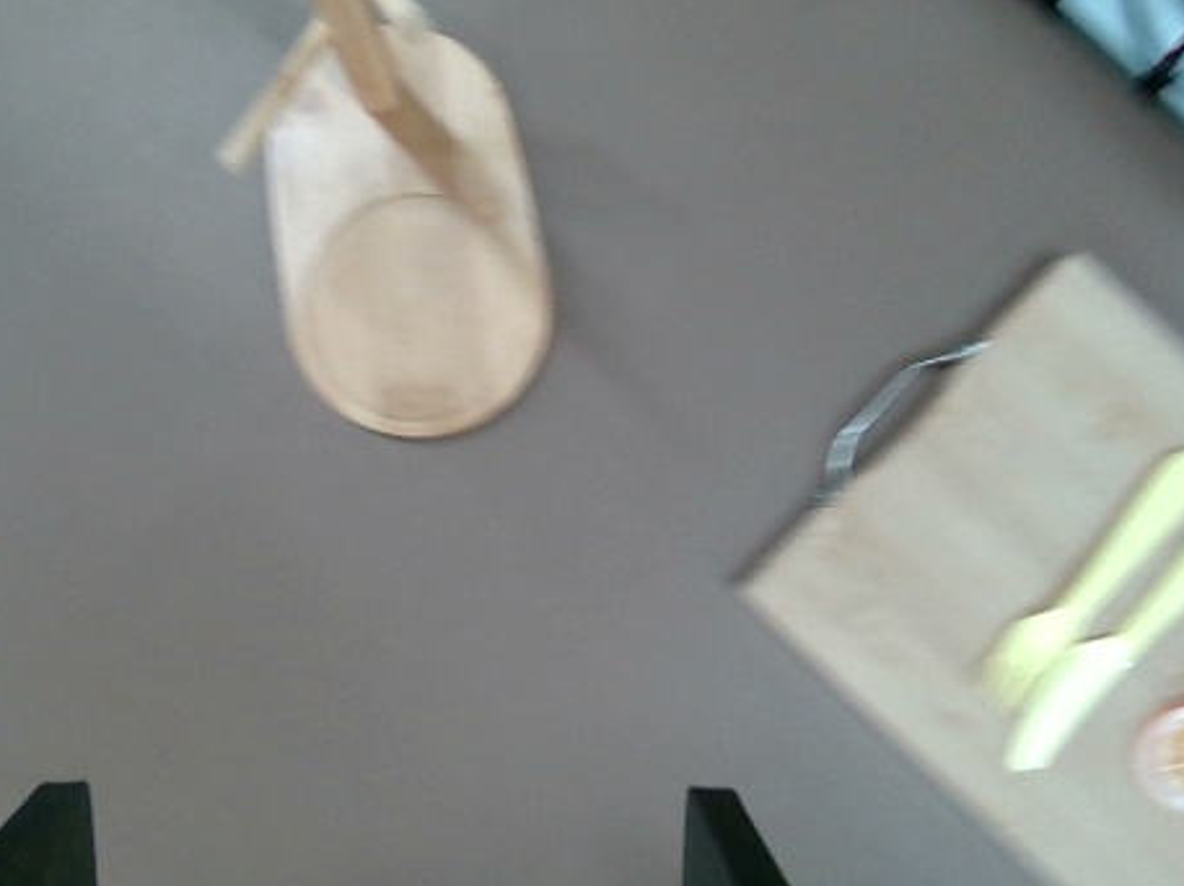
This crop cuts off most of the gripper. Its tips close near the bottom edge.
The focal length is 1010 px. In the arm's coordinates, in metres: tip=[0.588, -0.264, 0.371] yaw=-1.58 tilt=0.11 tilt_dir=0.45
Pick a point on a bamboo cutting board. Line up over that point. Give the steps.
Bamboo cutting board: at (970, 519)
Where the gripper would land: (470, 589)
Offset right in the image ≈ 0.255 m
Offset up in the image ≈ 0.034 m
Image right, in the arm's axes = (cos(yaw), sin(yaw)) = (cos(-1.58), sin(-1.58)) = (-0.009, -1.000)
Image up, in the arm's axes = (-sin(yaw), cos(yaw)) = (1.000, -0.009)
Move = offset right * image right + offset up * image up = 0.255 * (-0.009, -1.000) + 0.034 * (1.000, -0.009) = (0.032, -0.255) m
New position = tip + move = (0.588, -0.264) + (0.032, -0.255) = (0.620, -0.519) m
Length of the move = sqrt(0.032^2 + (-0.255)^2) = 0.257 m
Lined up already (within 0.02 m)? 0.257 >= 0.02, so no
